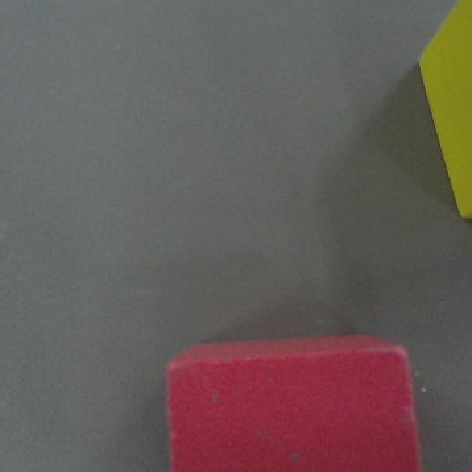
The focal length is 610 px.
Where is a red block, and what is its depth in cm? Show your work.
Location: (288, 419)
Endpoints: (169, 417), (414, 417)
Size in pixels = 414 - 169 = 245 px
Actual size ~ 5.0 cm
Distance = focal length * actual size / size in pixels = 610 * 5.0 / 245 = 12.4 cm
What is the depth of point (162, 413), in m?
0.178
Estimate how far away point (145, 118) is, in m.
0.195
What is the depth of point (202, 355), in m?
0.138
